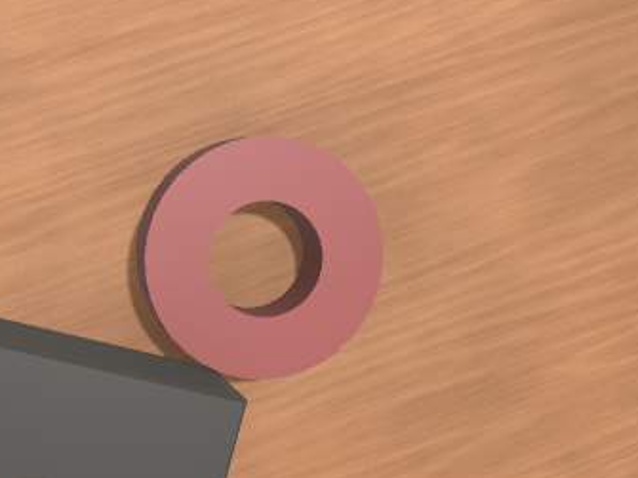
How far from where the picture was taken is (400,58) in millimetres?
311

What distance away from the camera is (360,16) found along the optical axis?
0.307 m

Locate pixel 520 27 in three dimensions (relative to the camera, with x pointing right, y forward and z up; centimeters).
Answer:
(5.8, 32.2, 6.2)

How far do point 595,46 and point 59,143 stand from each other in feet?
0.530

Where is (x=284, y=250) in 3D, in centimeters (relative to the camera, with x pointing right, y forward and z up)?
(-1.0, 30.5, -0.3)

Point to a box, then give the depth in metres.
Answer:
(90, 429), 0.249 metres

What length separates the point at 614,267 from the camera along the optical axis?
1.107 feet

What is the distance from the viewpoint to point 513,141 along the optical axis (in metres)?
0.324

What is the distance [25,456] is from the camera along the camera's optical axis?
0.245 meters

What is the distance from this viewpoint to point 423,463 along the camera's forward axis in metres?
0.324

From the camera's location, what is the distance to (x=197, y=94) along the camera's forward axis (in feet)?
0.965

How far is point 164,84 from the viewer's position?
291mm
